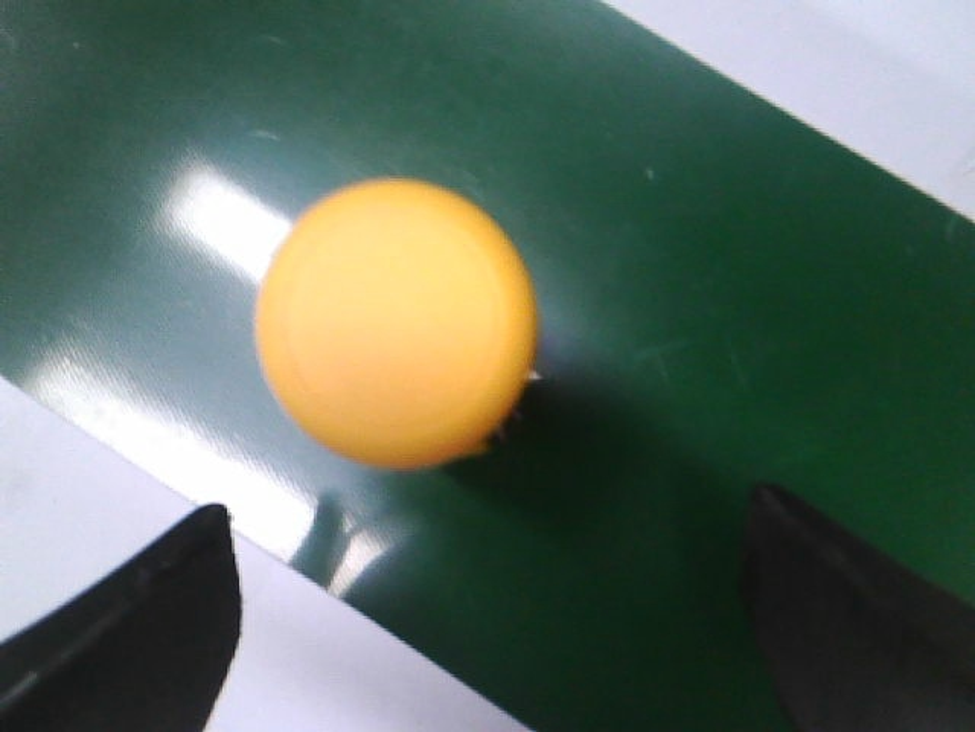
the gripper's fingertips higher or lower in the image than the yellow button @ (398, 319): lower
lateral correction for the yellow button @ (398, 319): left
